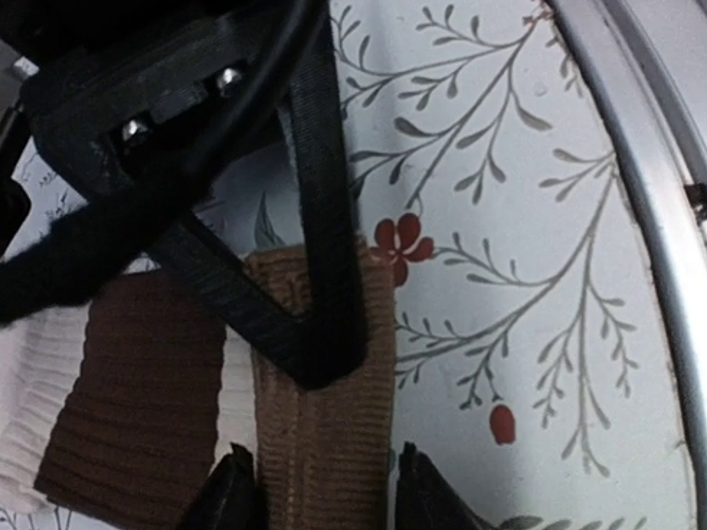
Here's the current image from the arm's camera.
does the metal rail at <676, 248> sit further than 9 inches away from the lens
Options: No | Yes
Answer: No
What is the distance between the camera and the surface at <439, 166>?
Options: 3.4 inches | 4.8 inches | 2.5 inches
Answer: 4.8 inches
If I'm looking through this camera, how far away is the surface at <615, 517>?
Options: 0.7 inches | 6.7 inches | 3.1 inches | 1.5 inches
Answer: 3.1 inches
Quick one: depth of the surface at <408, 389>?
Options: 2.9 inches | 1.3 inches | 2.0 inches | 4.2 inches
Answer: 4.2 inches
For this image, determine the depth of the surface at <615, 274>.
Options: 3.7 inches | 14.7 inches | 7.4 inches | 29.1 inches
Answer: 3.7 inches
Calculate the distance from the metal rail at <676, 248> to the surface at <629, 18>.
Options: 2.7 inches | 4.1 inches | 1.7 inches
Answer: 2.7 inches
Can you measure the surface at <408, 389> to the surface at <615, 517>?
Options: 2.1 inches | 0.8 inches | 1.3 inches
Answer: 2.1 inches
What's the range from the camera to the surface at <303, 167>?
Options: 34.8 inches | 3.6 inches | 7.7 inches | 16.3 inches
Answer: 3.6 inches
